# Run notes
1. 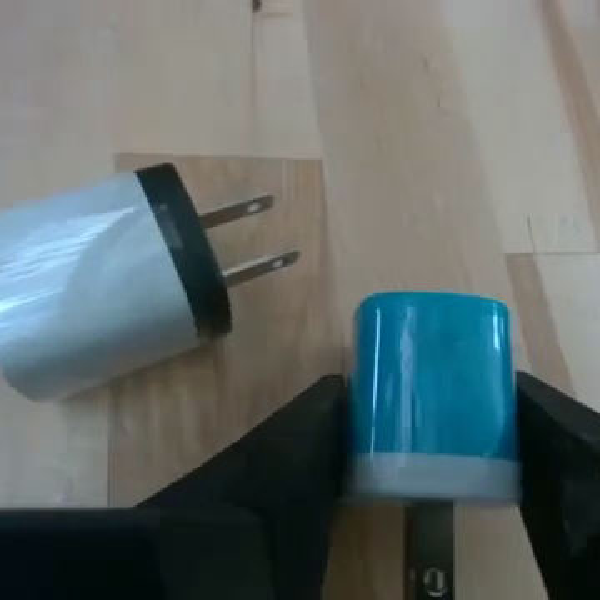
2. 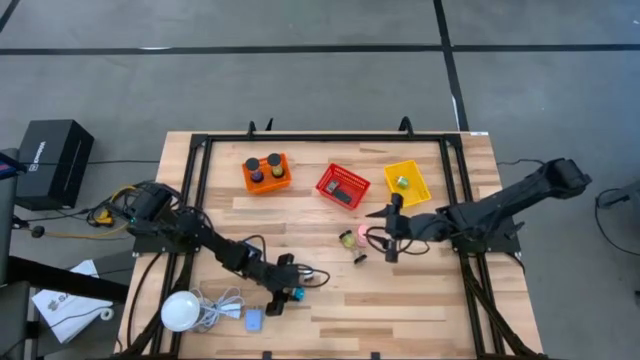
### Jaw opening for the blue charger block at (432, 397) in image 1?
I'd put it at 27 millimetres.

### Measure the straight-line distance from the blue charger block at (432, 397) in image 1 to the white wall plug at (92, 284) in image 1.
approx 53 millimetres

